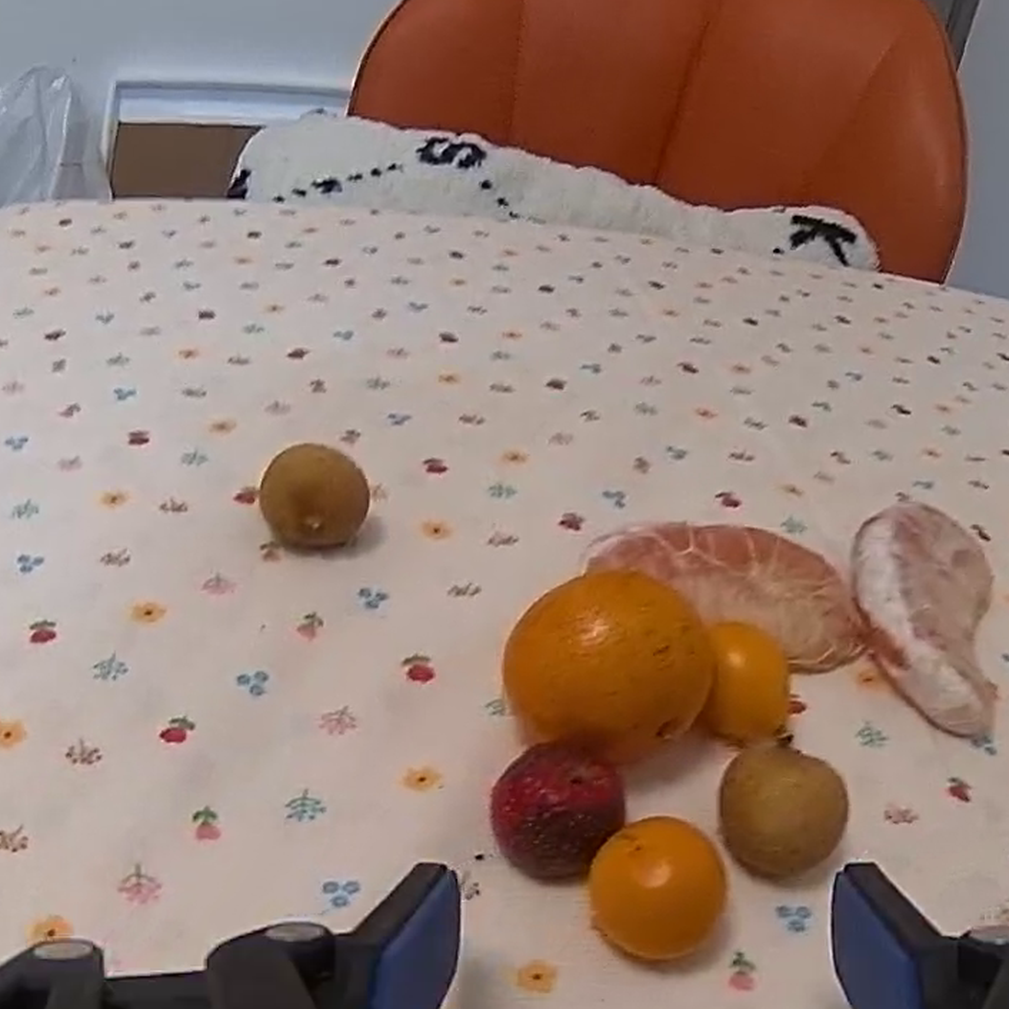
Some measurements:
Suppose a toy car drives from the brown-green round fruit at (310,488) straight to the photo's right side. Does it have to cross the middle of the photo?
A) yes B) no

A

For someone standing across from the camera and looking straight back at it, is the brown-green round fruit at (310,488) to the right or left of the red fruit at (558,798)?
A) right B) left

A

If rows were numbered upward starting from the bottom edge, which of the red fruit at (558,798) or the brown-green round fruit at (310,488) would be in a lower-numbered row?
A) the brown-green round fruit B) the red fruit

B

